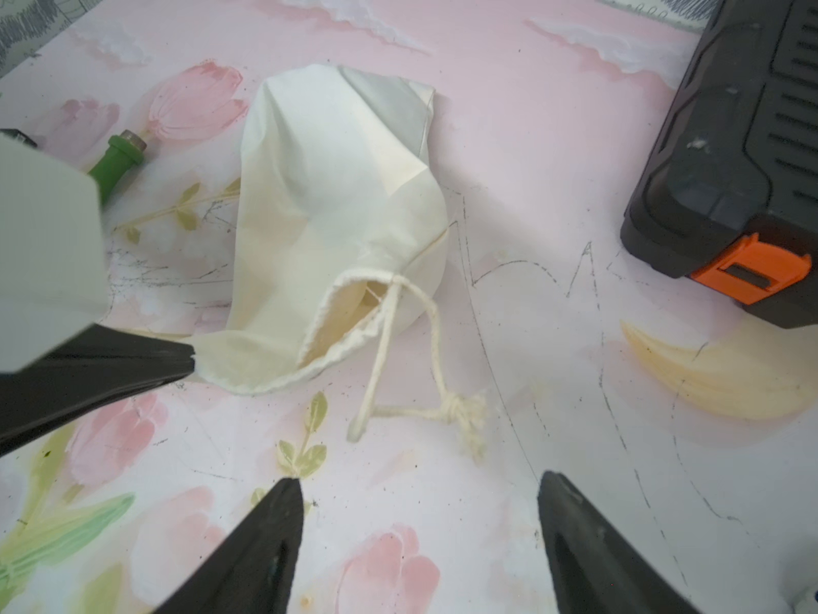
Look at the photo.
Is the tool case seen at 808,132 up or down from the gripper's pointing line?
up

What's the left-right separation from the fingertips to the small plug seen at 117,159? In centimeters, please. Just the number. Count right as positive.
-28.6

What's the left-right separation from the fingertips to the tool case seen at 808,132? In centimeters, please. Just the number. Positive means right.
+23.3

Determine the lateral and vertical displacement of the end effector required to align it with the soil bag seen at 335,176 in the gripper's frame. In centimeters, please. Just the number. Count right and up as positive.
[-6.2, +5.1]

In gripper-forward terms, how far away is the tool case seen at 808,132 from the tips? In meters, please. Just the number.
0.166

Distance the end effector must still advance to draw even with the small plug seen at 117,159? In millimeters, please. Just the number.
279

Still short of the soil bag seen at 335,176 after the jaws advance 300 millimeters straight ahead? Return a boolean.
false

